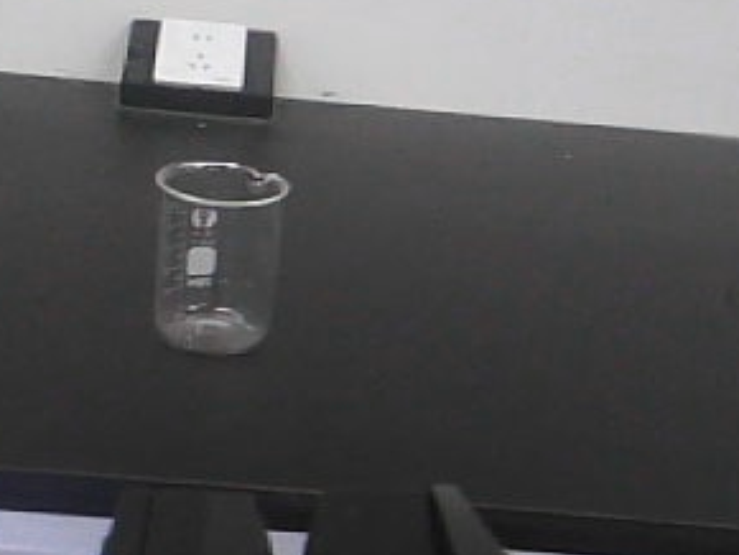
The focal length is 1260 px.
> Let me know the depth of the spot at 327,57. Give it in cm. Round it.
128 centimetres
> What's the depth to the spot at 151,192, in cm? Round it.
97 centimetres
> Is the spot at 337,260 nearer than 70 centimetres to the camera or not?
nope
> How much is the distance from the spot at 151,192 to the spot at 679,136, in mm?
599 millimetres
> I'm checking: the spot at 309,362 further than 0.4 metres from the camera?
yep
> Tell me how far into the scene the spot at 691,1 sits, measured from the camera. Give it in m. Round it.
1.28 metres
